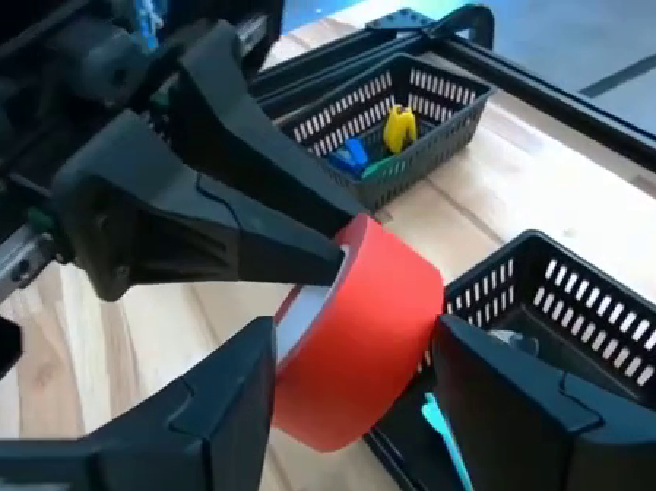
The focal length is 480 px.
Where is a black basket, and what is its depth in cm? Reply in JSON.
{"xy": [444, 97], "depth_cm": 42.9}
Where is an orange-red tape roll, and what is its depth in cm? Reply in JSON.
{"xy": [354, 326], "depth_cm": 10.2}
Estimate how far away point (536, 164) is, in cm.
39.5
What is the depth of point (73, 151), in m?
0.125
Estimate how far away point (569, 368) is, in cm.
27.3
